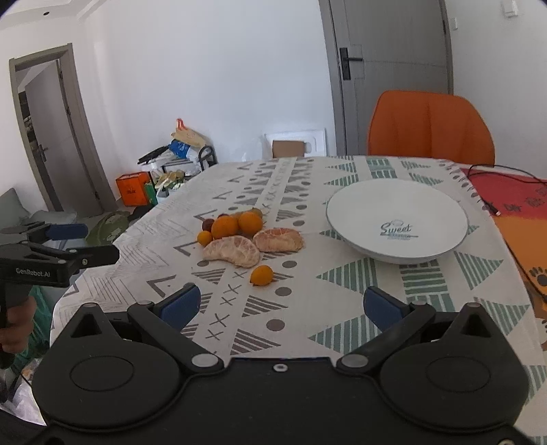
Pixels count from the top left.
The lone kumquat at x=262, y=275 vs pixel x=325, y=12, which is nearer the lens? the lone kumquat at x=262, y=275
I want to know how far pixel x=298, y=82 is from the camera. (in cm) around 158 centimetres
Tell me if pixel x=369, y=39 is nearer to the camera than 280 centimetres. yep
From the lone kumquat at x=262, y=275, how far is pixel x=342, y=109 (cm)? around 164 centimetres
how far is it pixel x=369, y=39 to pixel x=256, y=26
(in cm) around 79 centimetres
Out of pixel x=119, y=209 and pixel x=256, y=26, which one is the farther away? pixel x=119, y=209
